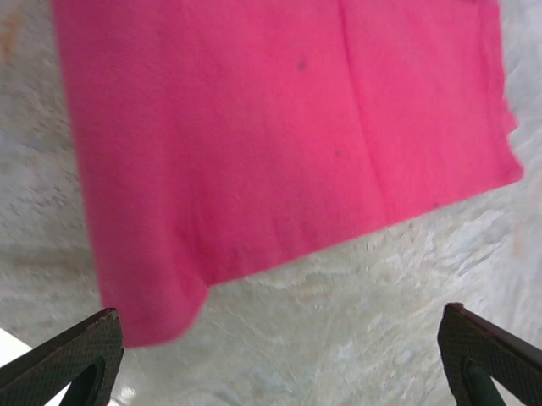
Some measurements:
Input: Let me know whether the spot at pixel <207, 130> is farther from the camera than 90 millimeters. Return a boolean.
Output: True
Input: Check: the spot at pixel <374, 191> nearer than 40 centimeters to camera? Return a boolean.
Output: True
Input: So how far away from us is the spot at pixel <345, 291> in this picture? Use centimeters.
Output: Around 27 centimeters.
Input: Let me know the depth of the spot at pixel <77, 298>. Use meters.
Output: Around 0.17 meters.
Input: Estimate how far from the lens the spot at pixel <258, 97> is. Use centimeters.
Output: Around 22 centimeters.
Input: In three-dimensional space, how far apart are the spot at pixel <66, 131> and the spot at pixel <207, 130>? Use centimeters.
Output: Around 7 centimeters.
